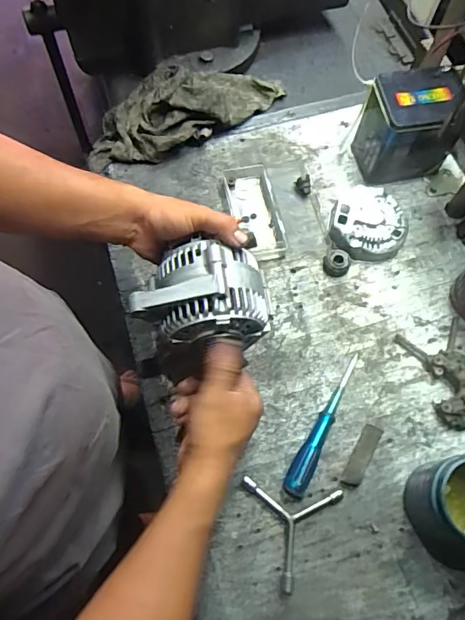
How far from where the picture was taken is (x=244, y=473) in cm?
59.3

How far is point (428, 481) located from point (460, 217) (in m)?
0.413

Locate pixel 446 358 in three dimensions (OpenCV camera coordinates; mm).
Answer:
(282, 64, 637)

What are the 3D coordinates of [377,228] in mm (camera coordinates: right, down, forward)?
(212, -120, 699)

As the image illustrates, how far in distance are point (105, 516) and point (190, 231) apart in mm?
353

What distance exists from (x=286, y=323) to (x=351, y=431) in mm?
166

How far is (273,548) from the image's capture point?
56.1 cm

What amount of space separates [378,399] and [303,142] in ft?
1.452

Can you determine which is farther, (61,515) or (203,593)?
(203,593)

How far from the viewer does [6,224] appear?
489mm

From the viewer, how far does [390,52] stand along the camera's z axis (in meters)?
0.945

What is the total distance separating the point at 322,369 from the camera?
2.120 feet

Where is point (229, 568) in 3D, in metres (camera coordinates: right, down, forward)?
(-0.004, 0.299, 0.553)

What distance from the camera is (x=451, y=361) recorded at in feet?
2.080

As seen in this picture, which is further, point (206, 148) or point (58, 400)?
point (206, 148)

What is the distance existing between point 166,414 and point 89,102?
161.2cm

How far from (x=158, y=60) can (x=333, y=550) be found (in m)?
0.811

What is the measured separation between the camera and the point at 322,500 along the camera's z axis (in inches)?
22.76

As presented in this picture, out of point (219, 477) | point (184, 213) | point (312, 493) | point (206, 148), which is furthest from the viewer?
point (206, 148)

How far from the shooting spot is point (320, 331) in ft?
2.197

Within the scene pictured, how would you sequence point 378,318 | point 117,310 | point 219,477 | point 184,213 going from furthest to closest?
point 117,310, point 378,318, point 184,213, point 219,477

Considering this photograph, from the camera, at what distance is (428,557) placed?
0.567 meters

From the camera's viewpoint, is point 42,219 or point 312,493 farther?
point 312,493
